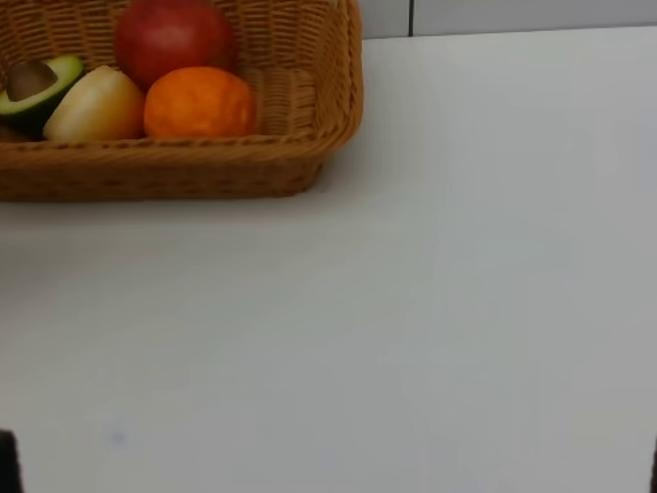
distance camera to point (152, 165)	475 millimetres
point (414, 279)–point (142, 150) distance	176 millimetres
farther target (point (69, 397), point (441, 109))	point (441, 109)
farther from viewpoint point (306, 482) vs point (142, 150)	point (142, 150)
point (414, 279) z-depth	479 millimetres
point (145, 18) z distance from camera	545 millimetres
